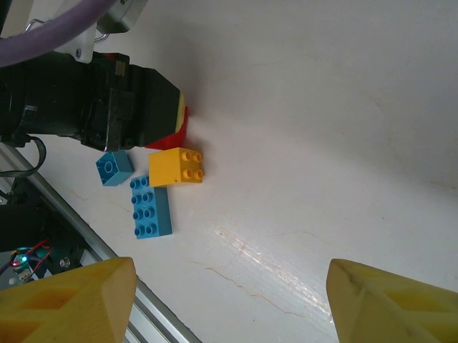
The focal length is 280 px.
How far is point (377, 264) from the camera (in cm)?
19.5
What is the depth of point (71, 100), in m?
0.181
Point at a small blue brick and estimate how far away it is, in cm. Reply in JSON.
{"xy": [150, 200], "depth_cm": 28.0}
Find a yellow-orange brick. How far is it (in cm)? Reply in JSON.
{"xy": [174, 166], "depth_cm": 25.3}
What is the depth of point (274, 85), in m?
0.244
